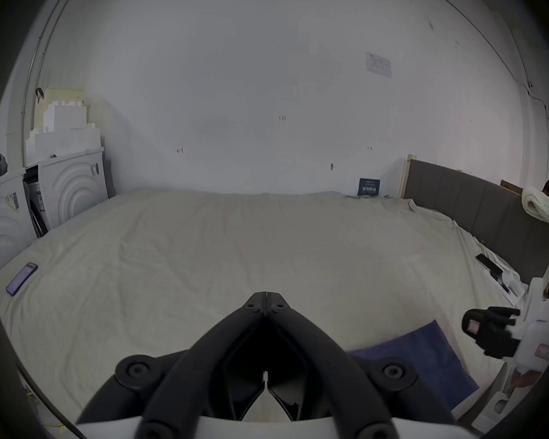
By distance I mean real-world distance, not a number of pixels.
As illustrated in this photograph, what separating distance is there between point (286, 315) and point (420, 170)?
1.347 meters

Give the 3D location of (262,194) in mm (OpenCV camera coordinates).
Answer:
(-71, -149, 1088)

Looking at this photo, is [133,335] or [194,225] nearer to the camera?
[133,335]

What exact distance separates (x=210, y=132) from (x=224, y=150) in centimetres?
14.3

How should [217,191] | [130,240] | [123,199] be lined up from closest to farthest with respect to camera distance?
[130,240], [123,199], [217,191]

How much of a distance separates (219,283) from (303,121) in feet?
3.346

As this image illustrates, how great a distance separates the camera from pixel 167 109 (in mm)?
920

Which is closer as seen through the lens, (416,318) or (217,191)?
(416,318)

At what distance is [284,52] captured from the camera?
2.740 feet

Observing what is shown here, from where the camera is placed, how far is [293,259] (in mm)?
496

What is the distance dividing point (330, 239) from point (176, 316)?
502 millimetres

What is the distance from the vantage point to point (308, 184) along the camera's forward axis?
46.68 inches

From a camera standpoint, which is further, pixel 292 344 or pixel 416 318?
pixel 416 318

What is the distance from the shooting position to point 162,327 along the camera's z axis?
263 mm

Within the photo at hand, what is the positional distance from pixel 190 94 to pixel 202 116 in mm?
174

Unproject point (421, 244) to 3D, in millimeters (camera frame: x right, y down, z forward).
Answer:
(560, 101, 565)

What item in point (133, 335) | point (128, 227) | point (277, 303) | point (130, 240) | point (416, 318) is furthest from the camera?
point (128, 227)

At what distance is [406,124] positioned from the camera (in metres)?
1.041

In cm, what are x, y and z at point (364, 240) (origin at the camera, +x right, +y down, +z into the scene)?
(31.5, 7.6, 60.2)

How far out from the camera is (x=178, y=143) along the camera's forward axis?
101.7 centimetres

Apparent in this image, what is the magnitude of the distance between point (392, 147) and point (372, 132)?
7.96 inches

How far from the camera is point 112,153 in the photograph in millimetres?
976

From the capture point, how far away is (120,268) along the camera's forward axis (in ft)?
1.218
